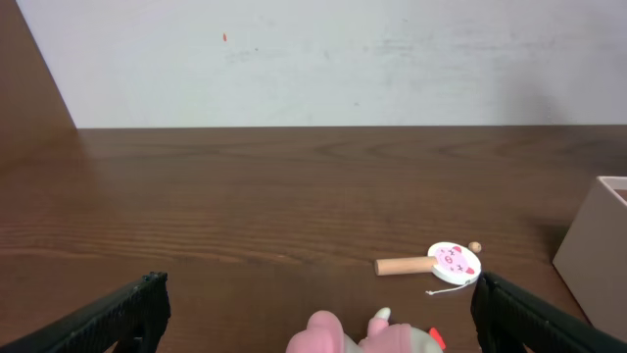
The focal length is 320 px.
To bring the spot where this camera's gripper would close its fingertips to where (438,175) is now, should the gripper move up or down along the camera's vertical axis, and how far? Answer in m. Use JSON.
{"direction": "up", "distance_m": 0.037}

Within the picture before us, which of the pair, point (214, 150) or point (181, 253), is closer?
point (181, 253)

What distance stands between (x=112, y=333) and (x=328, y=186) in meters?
0.373

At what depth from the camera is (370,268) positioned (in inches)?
12.44

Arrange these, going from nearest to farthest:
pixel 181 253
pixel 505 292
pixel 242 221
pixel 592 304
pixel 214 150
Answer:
pixel 505 292
pixel 592 304
pixel 181 253
pixel 242 221
pixel 214 150

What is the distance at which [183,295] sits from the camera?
0.970ft

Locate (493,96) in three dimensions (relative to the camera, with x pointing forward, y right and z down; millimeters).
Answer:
(560, 314, -143)

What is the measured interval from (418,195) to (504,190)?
4.48 inches

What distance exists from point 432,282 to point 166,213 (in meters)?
0.322

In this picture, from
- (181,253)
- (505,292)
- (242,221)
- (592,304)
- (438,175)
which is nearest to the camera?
(505,292)

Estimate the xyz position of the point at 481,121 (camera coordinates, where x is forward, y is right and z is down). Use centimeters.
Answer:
(58.5, 30.6, -10.4)

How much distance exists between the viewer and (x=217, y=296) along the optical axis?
0.293m

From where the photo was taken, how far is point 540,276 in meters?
0.299

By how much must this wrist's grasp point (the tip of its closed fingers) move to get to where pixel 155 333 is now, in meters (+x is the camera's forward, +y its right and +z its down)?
(-0.005, -0.045, 0.011)

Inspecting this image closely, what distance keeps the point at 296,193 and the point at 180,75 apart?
34.0 centimetres

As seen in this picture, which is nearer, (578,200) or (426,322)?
(426,322)

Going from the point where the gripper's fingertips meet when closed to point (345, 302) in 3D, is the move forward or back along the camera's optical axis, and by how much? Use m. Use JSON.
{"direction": "forward", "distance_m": 0.188}

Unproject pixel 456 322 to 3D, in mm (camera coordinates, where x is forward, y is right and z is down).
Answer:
(263, 117, 120)

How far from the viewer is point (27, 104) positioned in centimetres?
56.2

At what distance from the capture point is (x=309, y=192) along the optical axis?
1.408ft

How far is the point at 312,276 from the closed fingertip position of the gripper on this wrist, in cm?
22.4

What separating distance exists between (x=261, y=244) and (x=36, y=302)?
0.212m

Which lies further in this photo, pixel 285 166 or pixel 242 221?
pixel 285 166

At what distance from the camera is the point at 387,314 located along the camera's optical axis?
237 mm

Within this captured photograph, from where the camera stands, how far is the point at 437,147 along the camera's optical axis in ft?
1.719

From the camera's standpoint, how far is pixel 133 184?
462 millimetres

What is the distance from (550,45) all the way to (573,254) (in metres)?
0.400
